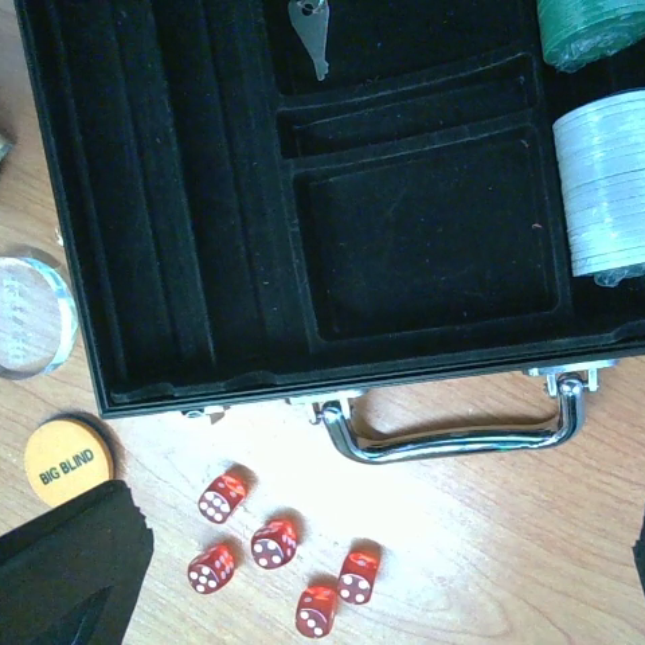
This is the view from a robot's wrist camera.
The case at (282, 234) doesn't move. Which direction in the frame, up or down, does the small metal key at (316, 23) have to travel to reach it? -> Down.
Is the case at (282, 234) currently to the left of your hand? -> Yes.
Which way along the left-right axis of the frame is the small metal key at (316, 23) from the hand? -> Left.
